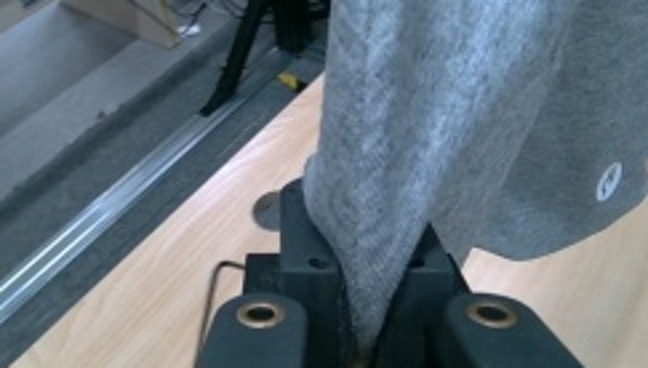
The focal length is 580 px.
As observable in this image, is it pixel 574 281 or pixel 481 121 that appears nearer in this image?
pixel 481 121

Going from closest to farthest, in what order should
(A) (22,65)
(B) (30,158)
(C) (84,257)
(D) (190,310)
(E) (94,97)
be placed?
(D) (190,310) < (C) (84,257) < (B) (30,158) < (E) (94,97) < (A) (22,65)

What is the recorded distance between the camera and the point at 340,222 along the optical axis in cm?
8.8

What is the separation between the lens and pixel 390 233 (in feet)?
0.290

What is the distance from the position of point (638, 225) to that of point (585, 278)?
0.262 feet

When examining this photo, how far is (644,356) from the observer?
0.449 m

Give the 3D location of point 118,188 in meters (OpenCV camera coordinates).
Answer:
(-0.498, 0.010, 1.368)

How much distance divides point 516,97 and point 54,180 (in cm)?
146.2

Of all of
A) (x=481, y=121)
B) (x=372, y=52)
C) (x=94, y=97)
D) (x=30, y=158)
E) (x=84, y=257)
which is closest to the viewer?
(x=372, y=52)

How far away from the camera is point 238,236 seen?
0.540 m

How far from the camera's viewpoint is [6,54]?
1750 millimetres

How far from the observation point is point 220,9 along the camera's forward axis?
6.068ft

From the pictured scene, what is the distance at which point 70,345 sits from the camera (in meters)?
0.473

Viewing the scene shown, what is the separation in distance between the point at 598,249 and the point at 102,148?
125.7 centimetres

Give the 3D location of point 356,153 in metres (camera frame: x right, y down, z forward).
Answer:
(0.004, -0.004, 0.083)

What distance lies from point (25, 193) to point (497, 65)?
1487 millimetres

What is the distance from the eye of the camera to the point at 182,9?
185.0cm

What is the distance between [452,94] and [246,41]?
1489 mm

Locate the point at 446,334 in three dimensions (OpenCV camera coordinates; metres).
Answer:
(0.015, 0.019, 0.074)

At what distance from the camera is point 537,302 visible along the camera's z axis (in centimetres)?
48.2

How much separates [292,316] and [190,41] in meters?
1.784

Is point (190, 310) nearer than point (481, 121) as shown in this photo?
No

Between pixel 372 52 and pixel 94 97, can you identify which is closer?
pixel 372 52
